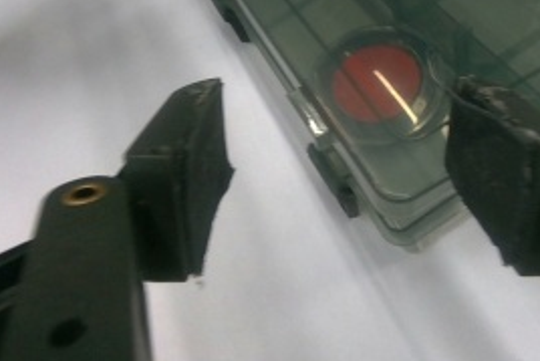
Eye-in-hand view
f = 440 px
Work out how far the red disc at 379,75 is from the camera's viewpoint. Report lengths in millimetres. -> 206
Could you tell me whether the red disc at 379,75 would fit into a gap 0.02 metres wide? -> No.
